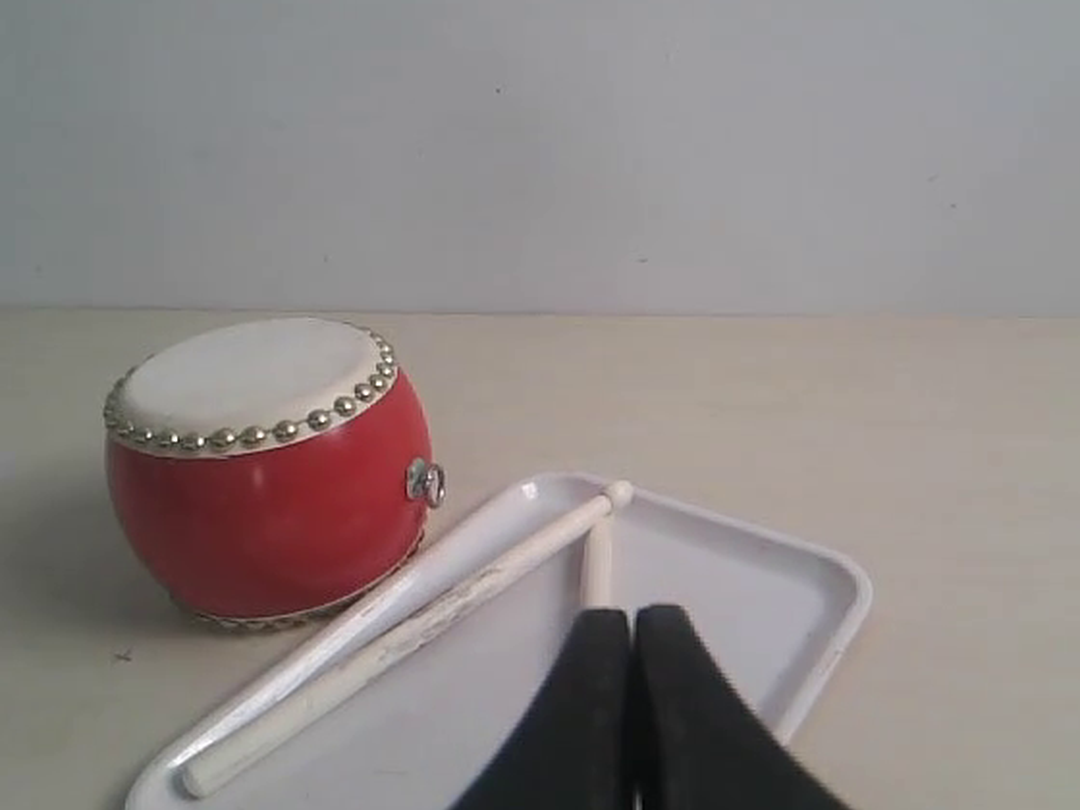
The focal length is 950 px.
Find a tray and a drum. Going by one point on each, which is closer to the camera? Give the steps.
Tray: pixel (772, 589), depth ≈ 42.4 cm
Drum: pixel (261, 498), depth ≈ 37.7 cm
Depths: 37.7 < 42.4
Closer: drum
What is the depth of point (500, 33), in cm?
58.9
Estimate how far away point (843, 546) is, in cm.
45.0
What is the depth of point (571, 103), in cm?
60.8
